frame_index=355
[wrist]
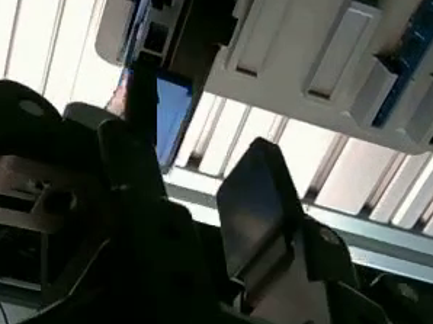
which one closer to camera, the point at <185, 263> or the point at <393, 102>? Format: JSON {"estimate": "point at <185, 263>"}
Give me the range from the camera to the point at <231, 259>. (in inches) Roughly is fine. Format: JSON {"estimate_in": 5}
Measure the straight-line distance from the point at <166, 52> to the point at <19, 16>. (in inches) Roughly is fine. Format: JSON {"estimate_in": 7}
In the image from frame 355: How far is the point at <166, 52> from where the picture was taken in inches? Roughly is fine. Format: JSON {"estimate_in": 6}
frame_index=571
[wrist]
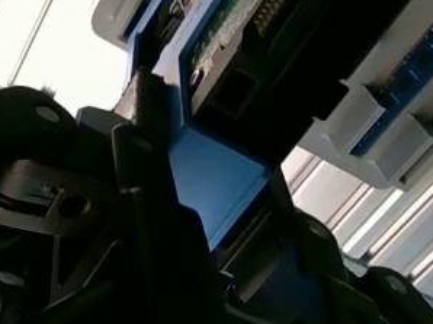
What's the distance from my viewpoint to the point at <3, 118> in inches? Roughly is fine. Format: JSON {"estimate_in": 4}
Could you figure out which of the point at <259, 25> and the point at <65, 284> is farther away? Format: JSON {"estimate": "point at <259, 25>"}
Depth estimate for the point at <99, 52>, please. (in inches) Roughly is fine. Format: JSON {"estimate_in": 12}
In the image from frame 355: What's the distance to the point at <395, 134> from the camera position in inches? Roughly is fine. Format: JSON {"estimate_in": 14}
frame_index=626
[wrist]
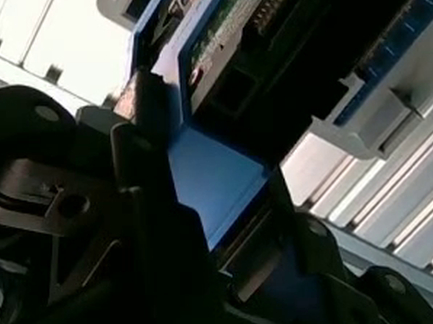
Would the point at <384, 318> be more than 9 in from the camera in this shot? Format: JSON {"estimate": false}
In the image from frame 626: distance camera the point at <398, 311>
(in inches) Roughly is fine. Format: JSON {"estimate_in": 5}
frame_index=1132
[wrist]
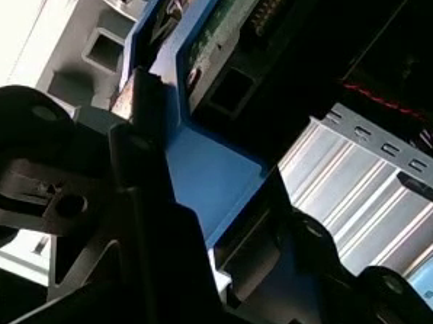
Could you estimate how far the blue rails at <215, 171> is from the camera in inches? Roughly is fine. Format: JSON {"estimate_in": 5}
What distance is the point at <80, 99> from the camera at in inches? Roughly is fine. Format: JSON {"estimate_in": 19}
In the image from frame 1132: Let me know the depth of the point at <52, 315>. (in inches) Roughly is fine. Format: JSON {"estimate_in": 3}
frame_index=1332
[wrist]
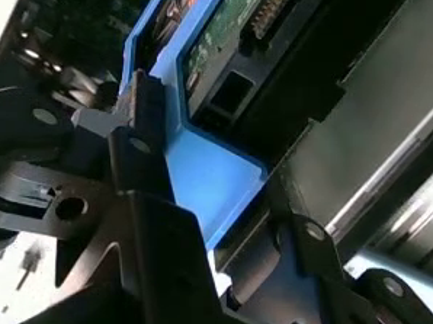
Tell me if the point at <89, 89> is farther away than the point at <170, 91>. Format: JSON {"estimate": true}
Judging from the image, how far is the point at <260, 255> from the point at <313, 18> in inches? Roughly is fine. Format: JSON {"estimate_in": 2}
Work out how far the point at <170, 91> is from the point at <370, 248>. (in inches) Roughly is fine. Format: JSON {"estimate_in": 19}
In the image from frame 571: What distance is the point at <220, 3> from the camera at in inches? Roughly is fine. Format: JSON {"estimate_in": 6}
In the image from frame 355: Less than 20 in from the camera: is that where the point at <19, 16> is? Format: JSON {"estimate": true}
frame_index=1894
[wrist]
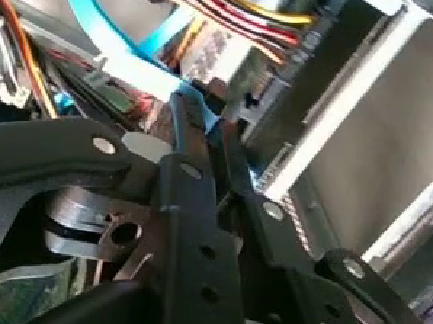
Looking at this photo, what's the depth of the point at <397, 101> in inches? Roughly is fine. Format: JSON {"estimate_in": 11}
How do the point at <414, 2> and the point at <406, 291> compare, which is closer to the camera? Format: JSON {"estimate": "point at <414, 2>"}
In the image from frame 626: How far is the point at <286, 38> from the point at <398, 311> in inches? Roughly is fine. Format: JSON {"estimate_in": 2}
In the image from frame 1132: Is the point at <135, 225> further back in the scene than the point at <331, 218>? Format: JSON {"estimate": false}
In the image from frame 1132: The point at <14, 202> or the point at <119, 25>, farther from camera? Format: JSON {"estimate": "point at <119, 25>"}
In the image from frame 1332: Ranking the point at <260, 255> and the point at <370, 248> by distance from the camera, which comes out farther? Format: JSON {"estimate": "point at <370, 248>"}
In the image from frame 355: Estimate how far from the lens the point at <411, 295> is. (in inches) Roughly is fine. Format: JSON {"estimate_in": 5}
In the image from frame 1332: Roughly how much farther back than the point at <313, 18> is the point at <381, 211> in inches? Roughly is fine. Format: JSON {"estimate_in": 10}
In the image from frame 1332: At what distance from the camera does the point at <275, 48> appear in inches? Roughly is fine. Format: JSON {"estimate_in": 5}
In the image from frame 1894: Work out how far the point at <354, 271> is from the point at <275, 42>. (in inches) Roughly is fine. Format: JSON {"estimate_in": 3}
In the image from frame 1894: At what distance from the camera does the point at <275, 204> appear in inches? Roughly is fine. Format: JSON {"estimate_in": 5}
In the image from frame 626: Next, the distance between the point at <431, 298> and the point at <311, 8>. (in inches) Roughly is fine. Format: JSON {"estimate_in": 16}
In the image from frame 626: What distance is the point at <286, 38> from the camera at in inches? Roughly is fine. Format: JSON {"estimate_in": 5}
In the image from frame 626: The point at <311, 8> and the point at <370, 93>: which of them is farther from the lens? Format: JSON {"estimate": "point at <370, 93>"}
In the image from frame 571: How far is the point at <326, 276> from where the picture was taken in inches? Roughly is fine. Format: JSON {"estimate_in": 4}
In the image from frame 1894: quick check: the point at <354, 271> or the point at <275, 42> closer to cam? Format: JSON {"estimate": "point at <354, 271>"}
